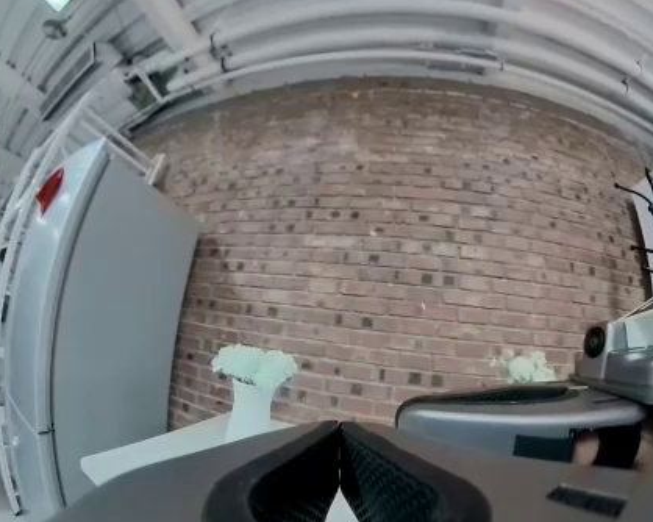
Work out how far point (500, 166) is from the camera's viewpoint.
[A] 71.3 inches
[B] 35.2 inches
B

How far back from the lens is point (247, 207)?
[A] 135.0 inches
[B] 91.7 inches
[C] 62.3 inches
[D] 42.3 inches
D

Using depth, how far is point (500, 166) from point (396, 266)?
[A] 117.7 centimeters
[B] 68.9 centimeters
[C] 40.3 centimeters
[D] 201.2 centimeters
B

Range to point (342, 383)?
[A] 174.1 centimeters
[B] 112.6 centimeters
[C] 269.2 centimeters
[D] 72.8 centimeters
D

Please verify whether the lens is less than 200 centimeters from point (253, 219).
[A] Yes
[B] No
A

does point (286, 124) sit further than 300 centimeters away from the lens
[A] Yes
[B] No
B

